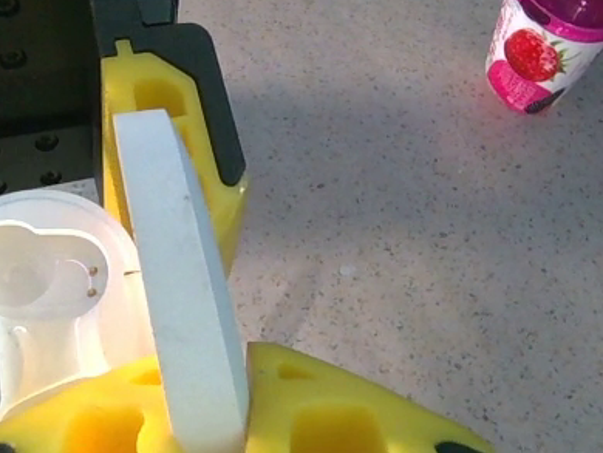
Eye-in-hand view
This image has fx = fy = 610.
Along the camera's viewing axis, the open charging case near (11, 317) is 9.8 centimetres out.
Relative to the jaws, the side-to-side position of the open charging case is 3.4 centimetres to the left.
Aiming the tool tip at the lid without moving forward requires 0.5 centimetres to the left and 3.0 centimetres up.
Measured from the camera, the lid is 7.1 centimetres away.
